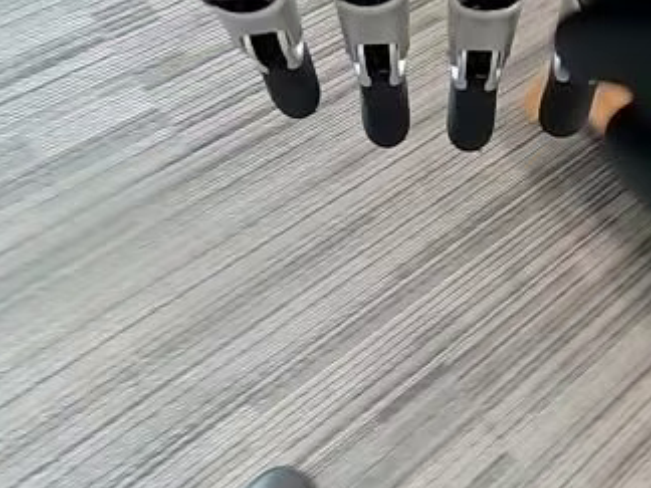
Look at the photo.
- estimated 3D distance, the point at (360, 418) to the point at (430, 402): 66 mm
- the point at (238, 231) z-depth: 608 mm
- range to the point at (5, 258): 595 mm
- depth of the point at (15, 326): 586 mm
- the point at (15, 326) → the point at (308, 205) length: 260 mm
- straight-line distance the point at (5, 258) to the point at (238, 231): 188 mm
